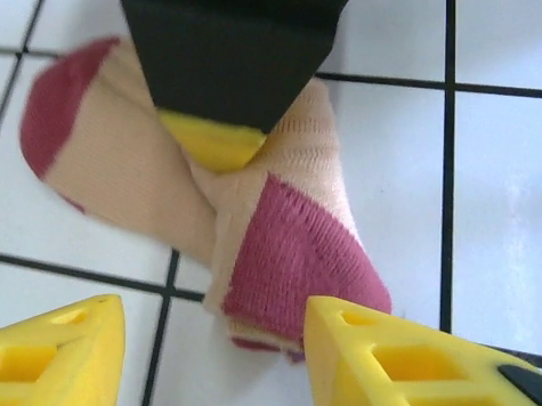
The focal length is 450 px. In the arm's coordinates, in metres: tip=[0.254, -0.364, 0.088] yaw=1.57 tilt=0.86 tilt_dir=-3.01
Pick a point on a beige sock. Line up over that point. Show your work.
Beige sock: pixel (129, 163)
Going straight down, the gripper lands at: (233, 323)
Gap right in the image ≈ -0.047 m
Gap up in the image ≈ 0.066 m
Image right, in the arm's axes = (cos(yaw), sin(yaw)) = (cos(1.57), sin(1.57)) = (0.001, 1.000)
Image up, in the arm's axes = (-sin(yaw), cos(yaw)) = (-1.000, 0.001)
Move = gap right * image right + gap up * image up = -0.047 * (0.001, 1.000) + 0.066 * (-1.000, 0.001) = (-0.066, -0.047) m
New position = tip + move = (0.254, -0.364) + (-0.066, -0.047) = (0.188, -0.411) m
Length of the move = sqrt((-0.066)^2 + (-0.047)^2) = 0.081 m
Lined up before moving (within 0.02 m)? 0.081 >= 0.02, so no
